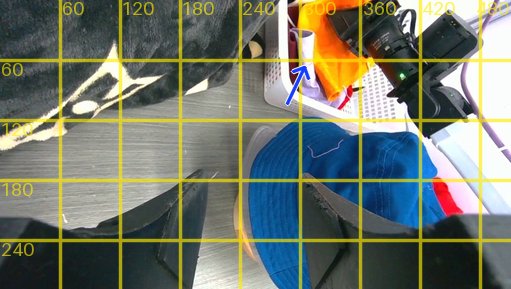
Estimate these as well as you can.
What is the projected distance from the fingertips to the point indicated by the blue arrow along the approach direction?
Approx. 28.7cm
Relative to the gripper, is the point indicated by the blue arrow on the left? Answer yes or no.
No
